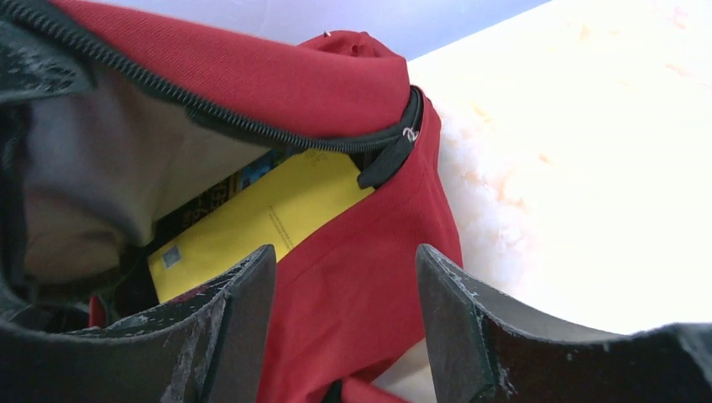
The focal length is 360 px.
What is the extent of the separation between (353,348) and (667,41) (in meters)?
0.47

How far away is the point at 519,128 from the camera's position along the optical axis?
381 millimetres

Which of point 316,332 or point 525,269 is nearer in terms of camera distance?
point 316,332

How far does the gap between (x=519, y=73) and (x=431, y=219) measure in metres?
0.31

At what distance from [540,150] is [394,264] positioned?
0.23m

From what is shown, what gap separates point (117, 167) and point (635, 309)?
33.7 centimetres

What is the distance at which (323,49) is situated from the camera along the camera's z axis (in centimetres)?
26.1

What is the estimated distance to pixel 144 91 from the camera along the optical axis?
124 mm

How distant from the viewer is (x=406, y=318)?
0.22 meters

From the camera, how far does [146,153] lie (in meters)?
0.19

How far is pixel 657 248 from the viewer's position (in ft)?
0.90

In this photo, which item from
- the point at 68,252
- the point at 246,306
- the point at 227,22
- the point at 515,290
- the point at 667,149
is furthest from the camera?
the point at 227,22

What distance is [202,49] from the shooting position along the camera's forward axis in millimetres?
125

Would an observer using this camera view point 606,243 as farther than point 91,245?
Yes

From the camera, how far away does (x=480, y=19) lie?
55.8 cm

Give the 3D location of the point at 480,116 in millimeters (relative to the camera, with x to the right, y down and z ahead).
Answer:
(139, -98, 406)

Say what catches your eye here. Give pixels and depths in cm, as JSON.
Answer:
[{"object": "red fabric", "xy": [353, 83], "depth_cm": 17.7}]

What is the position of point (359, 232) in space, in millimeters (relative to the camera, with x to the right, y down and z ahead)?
(2, 17, 216)
